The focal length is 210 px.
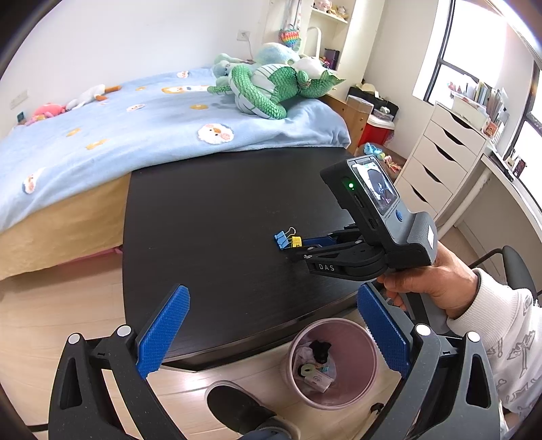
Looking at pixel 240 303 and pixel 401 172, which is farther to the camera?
pixel 401 172

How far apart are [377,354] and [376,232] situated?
1.254 ft

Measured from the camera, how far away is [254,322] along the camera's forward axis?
0.226 meters

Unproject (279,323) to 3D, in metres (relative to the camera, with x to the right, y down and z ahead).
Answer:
(0.007, 0.112, 0.231)

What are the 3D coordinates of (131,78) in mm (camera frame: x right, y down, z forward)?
(-944, -1003, 860)

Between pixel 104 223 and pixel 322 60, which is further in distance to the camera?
pixel 322 60

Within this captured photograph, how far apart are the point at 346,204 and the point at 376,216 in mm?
28

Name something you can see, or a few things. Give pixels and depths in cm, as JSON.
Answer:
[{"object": "round pink bin", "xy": [334, 362], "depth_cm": 50.0}]

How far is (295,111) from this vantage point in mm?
564

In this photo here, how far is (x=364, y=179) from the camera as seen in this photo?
0.506 feet

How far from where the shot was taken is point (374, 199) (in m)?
0.148

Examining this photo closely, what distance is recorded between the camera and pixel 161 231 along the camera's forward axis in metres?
0.287

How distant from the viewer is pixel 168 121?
492 mm

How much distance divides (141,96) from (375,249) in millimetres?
1128

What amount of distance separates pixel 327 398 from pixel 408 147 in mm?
1839

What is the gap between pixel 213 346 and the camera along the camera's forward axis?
0.199m

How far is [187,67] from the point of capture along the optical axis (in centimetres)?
100.2

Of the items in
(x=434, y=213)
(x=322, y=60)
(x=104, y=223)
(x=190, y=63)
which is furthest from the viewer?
(x=322, y=60)
